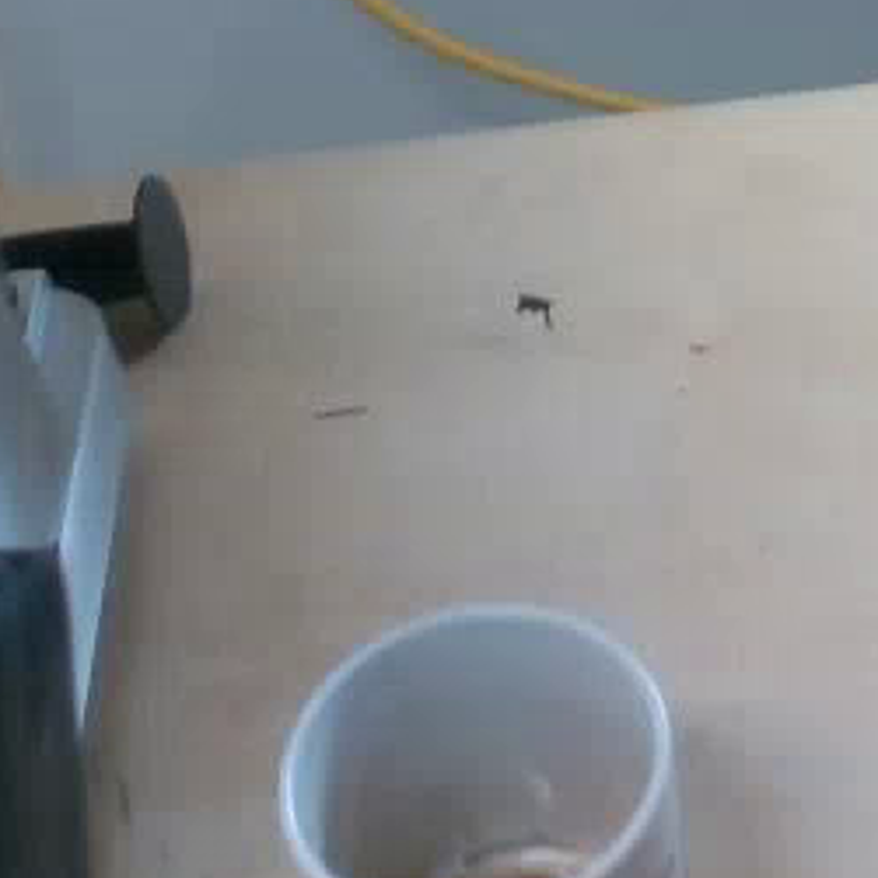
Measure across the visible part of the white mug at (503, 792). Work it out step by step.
True size ≈ 8.1 cm
Edges: (278, 792), (680, 792)
Apparent size = 680 − 278 = 402 px
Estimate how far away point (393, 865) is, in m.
0.478
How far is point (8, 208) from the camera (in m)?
0.745
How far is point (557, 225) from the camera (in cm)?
72.5
